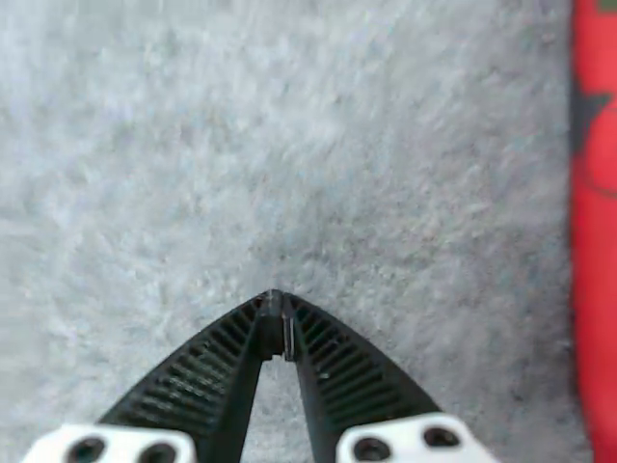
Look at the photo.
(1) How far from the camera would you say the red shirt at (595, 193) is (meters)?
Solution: 0.111 meters
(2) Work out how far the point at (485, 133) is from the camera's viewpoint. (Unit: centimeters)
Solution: 12.2 centimeters
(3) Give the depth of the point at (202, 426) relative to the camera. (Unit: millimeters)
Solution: 80 millimeters
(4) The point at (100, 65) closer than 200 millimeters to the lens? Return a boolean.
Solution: true
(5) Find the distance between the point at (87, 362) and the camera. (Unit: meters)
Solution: 0.129 meters
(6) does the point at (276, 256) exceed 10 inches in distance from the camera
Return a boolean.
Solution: false
